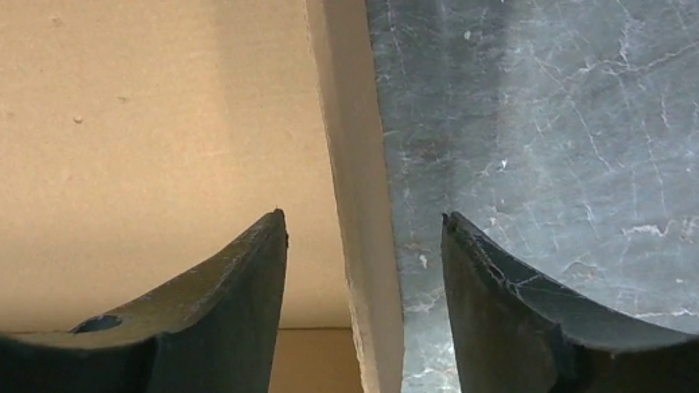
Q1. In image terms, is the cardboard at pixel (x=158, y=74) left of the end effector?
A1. Yep

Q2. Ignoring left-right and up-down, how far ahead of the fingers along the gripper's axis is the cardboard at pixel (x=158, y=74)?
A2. The cardboard at pixel (x=158, y=74) is 0.069 metres ahead.

